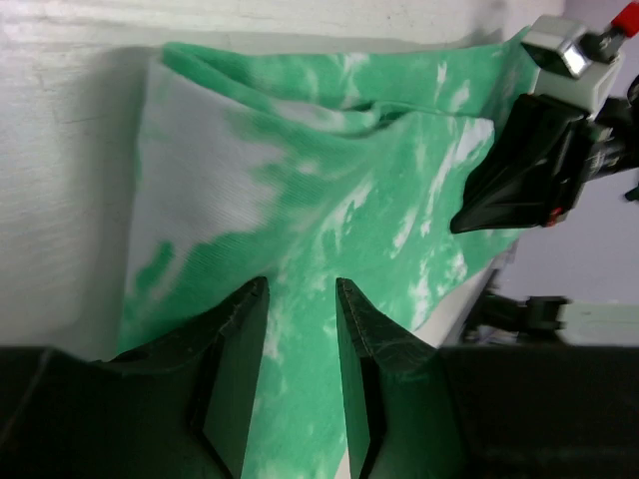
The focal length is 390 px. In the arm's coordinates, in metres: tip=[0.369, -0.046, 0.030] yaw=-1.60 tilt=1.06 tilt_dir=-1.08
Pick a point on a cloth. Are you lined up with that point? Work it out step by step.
Cloth: at (301, 170)
Going straight down, the gripper lands at: (283, 282)
Offset right in the image ≈ 0.001 m
Offset up in the image ≈ 0.045 m
Image right, in the arm's axes = (cos(yaw), sin(yaw)) = (cos(-1.60), sin(-1.60)) = (-0.029, -1.000)
Image up, in the arm's axes = (-sin(yaw), cos(yaw)) = (1.000, -0.029)
Move = offset right × image right + offset up × image up = 0.001 × (-0.029, -1.000) + 0.045 × (1.000, -0.029) = (0.045, -0.002) m
Goal = tip + move = (0.369, -0.046) + (0.045, -0.002) = (0.414, -0.048) m
Length of the move = √(0.045² + (-0.002)²) = 0.045 m
Lined up (within 0.02 m)? 0.045 ≥ 0.02, so no
